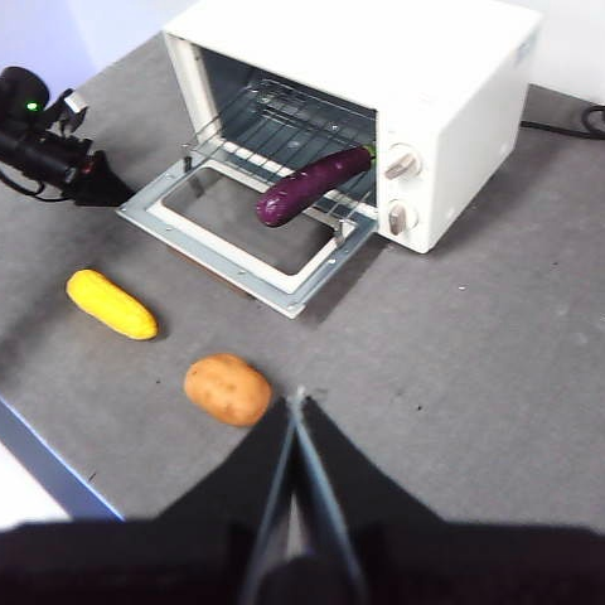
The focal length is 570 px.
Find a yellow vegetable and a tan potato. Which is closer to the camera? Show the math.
Yellow vegetable: at (112, 304), depth ≈ 64.1 cm
Tan potato: at (226, 388), depth ≈ 54.3 cm
Depths: 54.3 < 64.1
Closer: tan potato
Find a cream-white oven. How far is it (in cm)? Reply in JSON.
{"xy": [388, 90], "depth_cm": 53.4}
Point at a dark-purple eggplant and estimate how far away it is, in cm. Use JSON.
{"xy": [313, 185], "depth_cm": 60.2}
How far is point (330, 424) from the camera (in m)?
0.114
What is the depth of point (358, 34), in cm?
59.1
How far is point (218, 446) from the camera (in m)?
0.567
